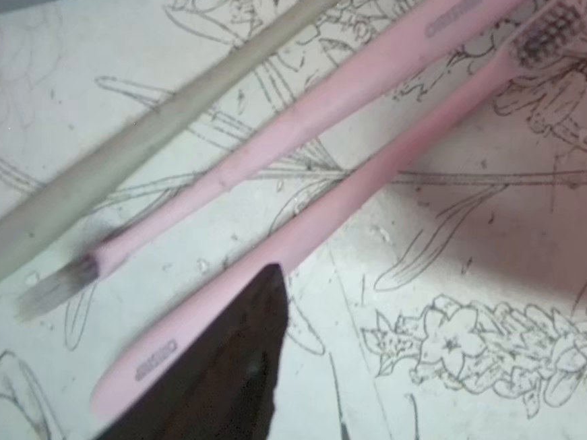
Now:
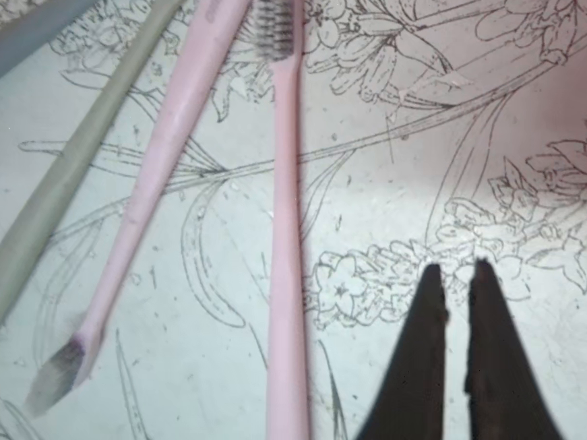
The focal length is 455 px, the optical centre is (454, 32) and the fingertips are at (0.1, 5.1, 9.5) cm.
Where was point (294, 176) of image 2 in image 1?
[426, 198]
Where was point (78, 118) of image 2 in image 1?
[184, 70]
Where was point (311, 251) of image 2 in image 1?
[423, 290]
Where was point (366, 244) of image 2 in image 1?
[495, 299]
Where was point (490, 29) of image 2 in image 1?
out of view
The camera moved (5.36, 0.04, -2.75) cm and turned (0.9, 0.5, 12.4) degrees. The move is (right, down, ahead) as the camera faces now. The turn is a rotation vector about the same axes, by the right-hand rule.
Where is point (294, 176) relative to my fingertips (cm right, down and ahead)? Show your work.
Match in image 1: (426, 198)
Lens distortion: small
Without the rotation = (426, 198) rotated by (-0.9, -0.5, -12.4) degrees = (459, 209)
Parallax in x = 459 - 294 = 165 px
Pixels from centre = 459 - 454 = 5 px
Depth = (focal length · move right - pixels from centre · move ahead) / parallax = (455 · 5.36 - 5 · (-2.75)) / 165 = (2438.8 - (-13.75)) / 165 = 2452.55 / 165 = 14.9 cm
Right of the camera ≈ -5.2 cm
Down from the camera ≈ 4.4 cm
From the fingertips = (right, down, depth) - fingertips = (-5.2, 4.4, 14.9) - (0.1, 5.1, 9.5) = (-5.3, -0.7, 5.4) cm
Is that point where the fingertips would close? no
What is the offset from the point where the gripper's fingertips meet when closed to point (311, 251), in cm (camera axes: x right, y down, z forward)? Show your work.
Match in image 1: (423, 290)
Lens distortion: small
Without the rotation = (423, 290) rotated by (-0.9, -0.5, -12.4) degrees = (476, 301)
Parallax in x = 476 - 311 = 165 px
Pixels from centre = 476 - 454 = 22 px
Depth = (focal length · move right - pixels from centre · move ahead) / parallax = (455 · 5.36 - 22 · (-2.75)) / 165 = (2438.8 - (-60.5)) / 165 = 2499.3 / 165 = 15.1 cm
Right of the camera ≈ -4.8 cm
Down from the camera ≈ 6.8 cm
From the fingertips = (right, down, depth) - fingertips = (-4.8, 6.8, 15.1) - (0.1, 5.1, 9.5) = (-4.9, 1.7, 5.6) cm
Is that point where the fingertips would close? no
